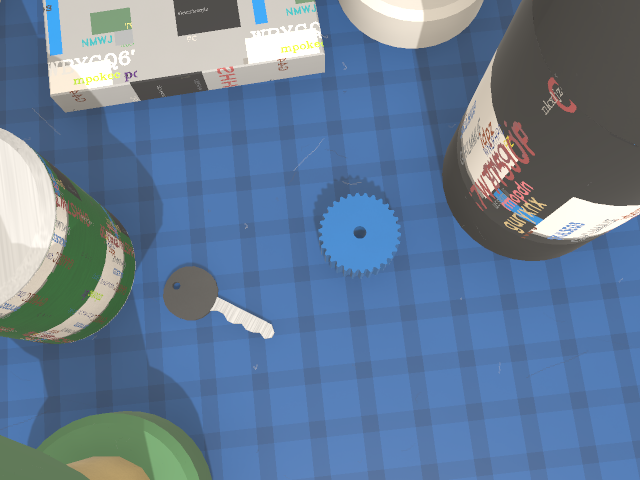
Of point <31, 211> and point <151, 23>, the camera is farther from point <151, 23>.
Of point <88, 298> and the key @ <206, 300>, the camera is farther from the key @ <206, 300>.
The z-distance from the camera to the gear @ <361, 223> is 32 cm.
